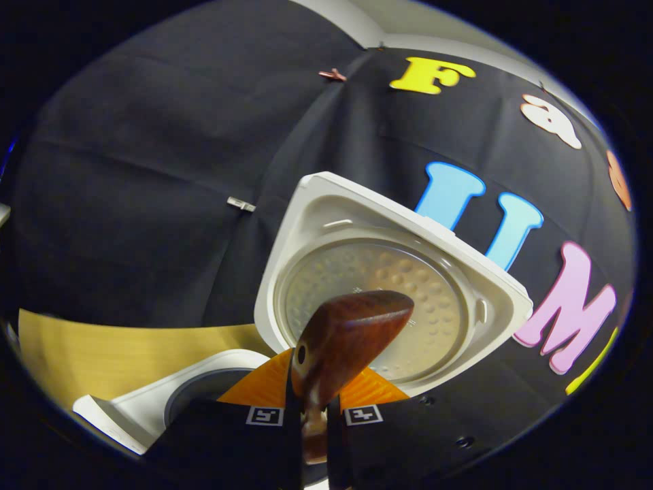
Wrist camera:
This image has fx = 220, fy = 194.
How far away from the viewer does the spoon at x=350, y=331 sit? 2.4 in from the camera.
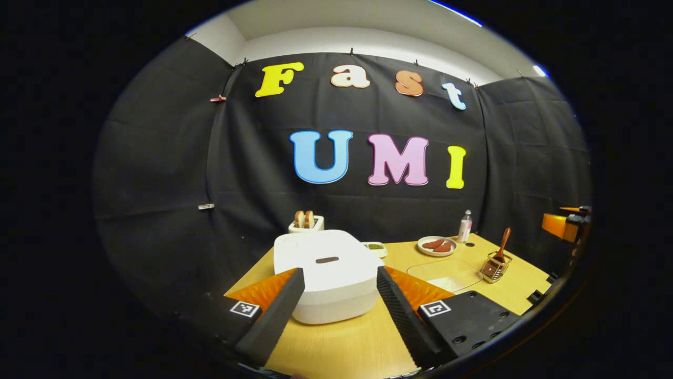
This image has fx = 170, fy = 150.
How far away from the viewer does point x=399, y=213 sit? 33.4 in from the camera.
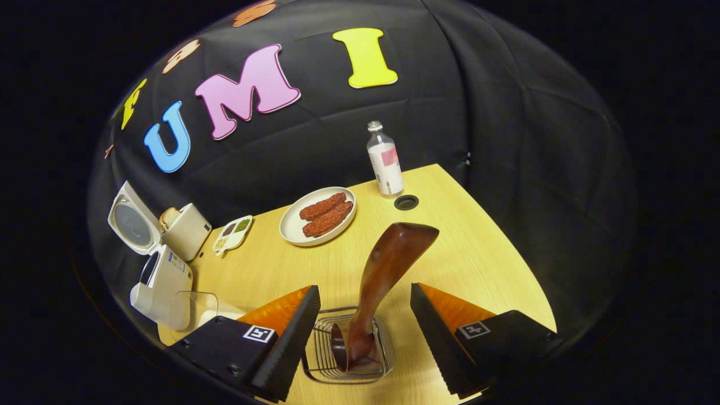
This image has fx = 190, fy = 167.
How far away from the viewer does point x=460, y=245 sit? 10.8 in from the camera.
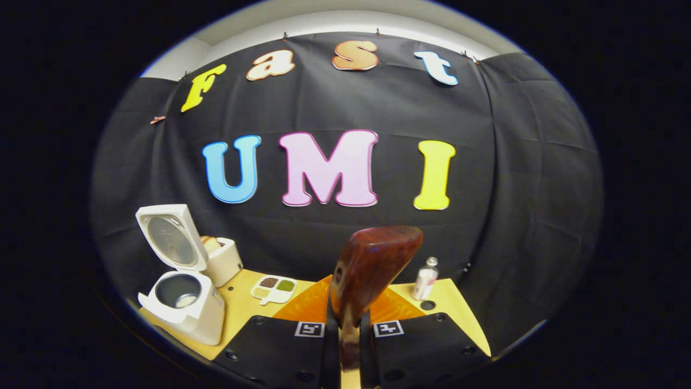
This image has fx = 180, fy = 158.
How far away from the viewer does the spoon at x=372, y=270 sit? 2.5 in from the camera.
